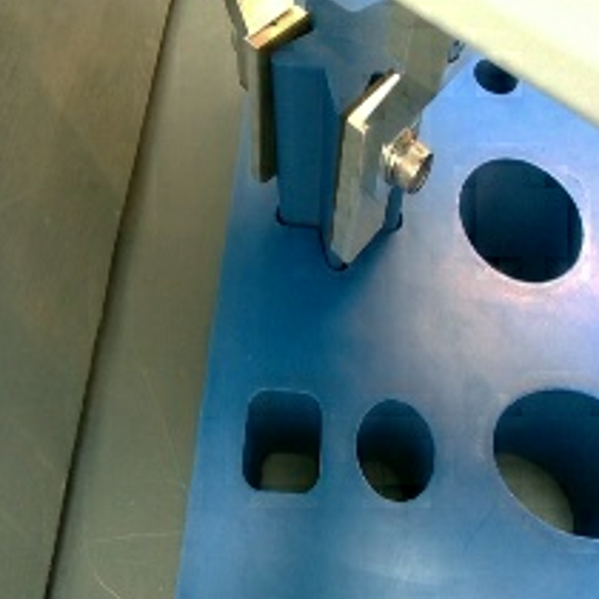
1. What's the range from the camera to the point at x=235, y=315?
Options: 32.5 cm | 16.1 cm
16.1 cm
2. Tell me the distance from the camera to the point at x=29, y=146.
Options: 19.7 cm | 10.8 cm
19.7 cm
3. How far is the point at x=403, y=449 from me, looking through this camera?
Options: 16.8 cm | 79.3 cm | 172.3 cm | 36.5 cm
16.8 cm
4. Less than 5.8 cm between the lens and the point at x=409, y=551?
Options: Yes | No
No
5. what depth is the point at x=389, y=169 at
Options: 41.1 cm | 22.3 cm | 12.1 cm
12.1 cm
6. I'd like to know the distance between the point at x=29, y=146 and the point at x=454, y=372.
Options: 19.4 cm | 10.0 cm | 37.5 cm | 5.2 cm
19.4 cm
